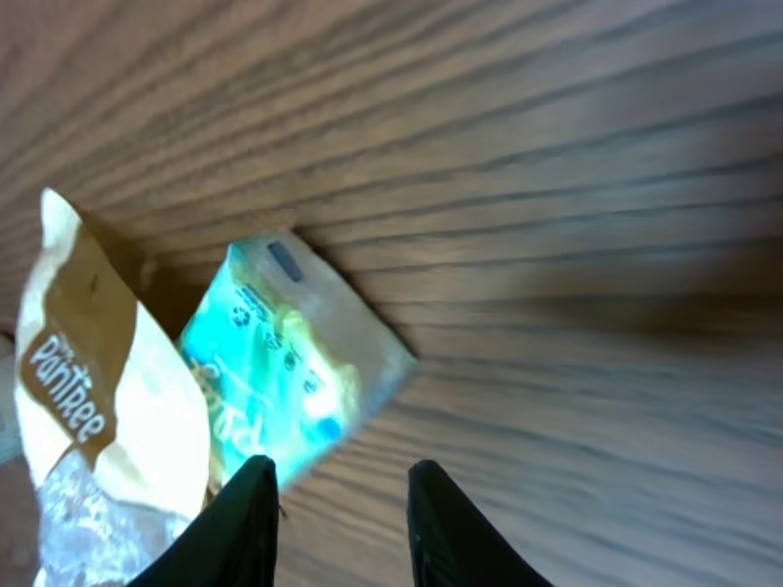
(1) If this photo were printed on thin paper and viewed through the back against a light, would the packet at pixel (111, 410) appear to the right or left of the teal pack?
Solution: right
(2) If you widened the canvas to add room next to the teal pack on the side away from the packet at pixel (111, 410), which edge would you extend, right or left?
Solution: right
